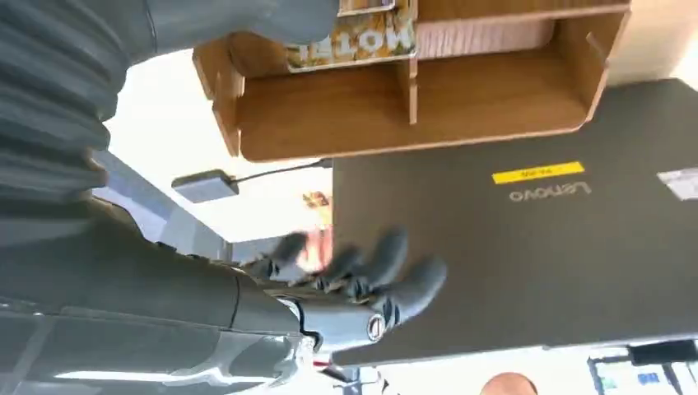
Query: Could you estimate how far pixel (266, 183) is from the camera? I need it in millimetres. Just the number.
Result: 506
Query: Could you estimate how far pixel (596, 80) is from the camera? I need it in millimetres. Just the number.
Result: 188
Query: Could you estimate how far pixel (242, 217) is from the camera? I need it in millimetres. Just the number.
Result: 601
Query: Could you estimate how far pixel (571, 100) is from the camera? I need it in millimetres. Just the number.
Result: 203
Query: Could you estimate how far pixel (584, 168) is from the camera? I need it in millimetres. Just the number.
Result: 311
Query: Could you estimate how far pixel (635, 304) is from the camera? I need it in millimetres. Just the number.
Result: 224
